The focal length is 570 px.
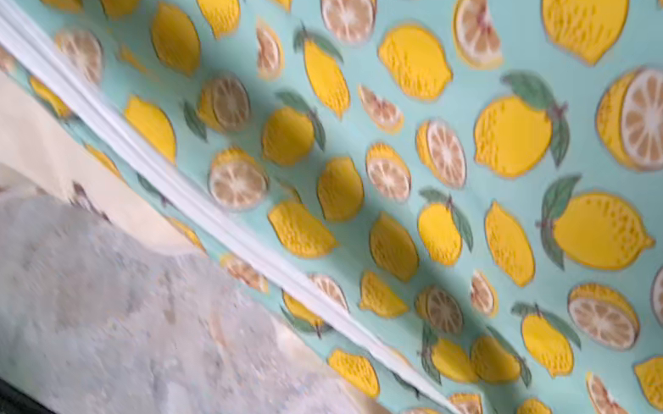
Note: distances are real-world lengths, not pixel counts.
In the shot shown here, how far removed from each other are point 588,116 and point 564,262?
4.1 cm

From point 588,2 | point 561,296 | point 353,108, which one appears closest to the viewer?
point 588,2

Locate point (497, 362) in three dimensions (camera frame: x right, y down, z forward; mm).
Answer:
(59, 52, 194)

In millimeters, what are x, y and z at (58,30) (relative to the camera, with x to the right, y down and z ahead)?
(-93, -55, 214)

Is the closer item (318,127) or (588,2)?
(588,2)

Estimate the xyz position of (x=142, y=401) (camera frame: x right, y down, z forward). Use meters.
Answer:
(-0.116, 0.115, 0.356)

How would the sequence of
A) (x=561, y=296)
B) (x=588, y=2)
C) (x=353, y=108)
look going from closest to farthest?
(x=588, y=2)
(x=561, y=296)
(x=353, y=108)

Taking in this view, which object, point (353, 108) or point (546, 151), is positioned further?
point (353, 108)

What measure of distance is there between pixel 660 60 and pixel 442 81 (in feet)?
0.201

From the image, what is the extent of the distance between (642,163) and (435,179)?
65mm

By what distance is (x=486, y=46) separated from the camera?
0.539 feet

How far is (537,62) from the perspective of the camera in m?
0.155

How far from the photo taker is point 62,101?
22.0 centimetres

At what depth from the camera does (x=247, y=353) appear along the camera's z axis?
30.0cm

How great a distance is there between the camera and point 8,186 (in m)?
0.344

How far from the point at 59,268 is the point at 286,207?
26.7 cm

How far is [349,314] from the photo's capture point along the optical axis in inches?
7.90

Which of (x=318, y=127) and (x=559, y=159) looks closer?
(x=559, y=159)

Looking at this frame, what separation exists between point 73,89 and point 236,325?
0.139 meters

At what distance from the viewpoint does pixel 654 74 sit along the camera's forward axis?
136mm

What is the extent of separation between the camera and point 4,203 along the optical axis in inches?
17.93

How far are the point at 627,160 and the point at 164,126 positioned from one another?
0.151m

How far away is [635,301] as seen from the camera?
6.08 inches
